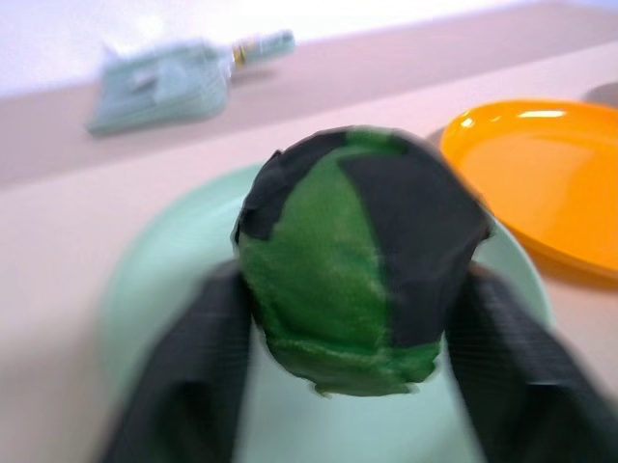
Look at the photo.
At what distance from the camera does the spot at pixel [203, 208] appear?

It's about 0.229 meters away.

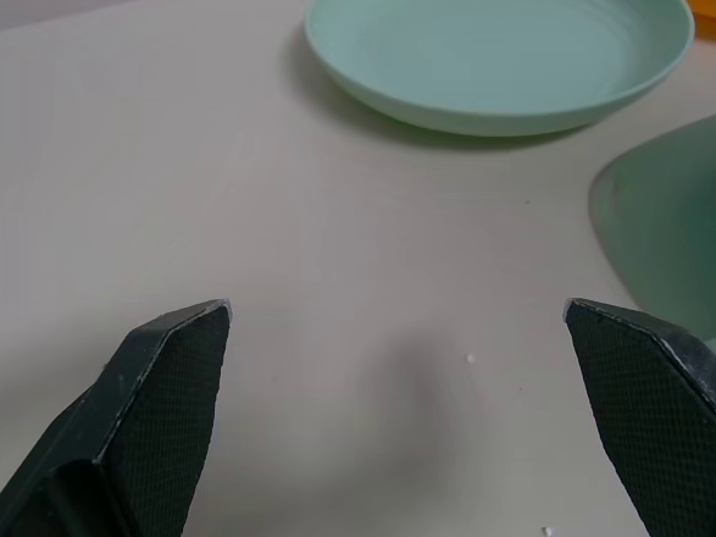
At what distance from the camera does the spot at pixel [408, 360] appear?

It's about 0.151 meters away.

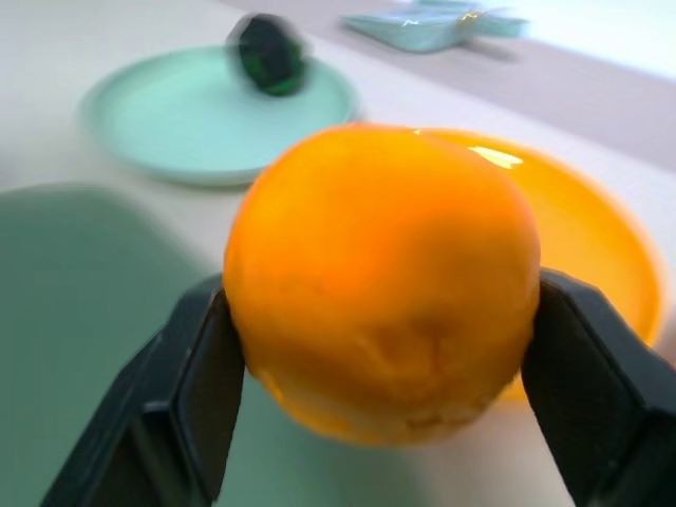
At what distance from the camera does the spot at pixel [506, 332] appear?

It's about 0.071 meters away.

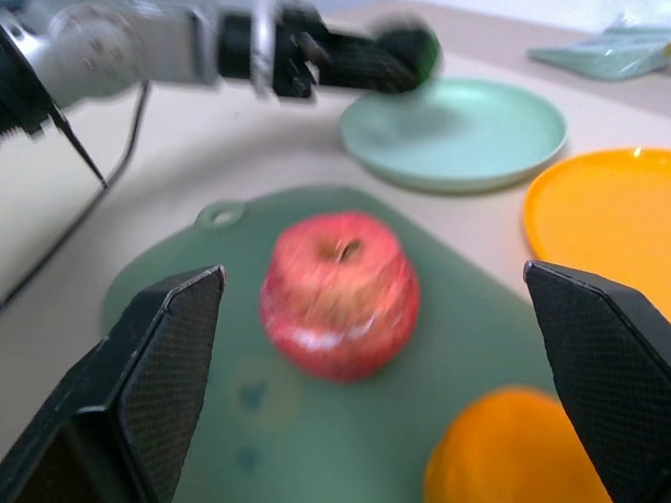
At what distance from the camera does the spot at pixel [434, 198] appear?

It's about 0.325 meters away.

